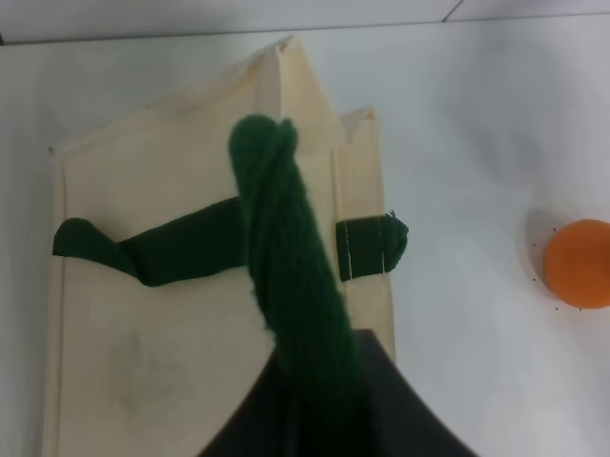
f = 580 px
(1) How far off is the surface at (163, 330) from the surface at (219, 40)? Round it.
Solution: 10 in.
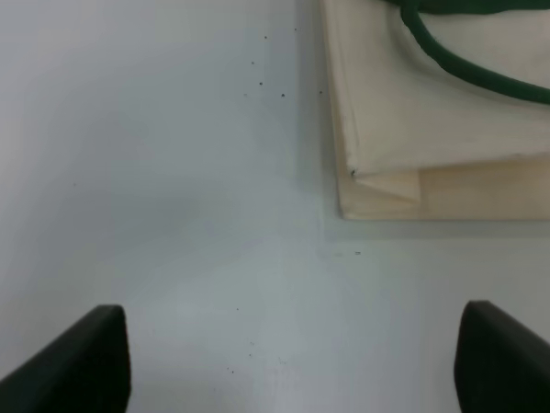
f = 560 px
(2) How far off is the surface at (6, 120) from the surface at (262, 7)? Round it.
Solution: 10 in.
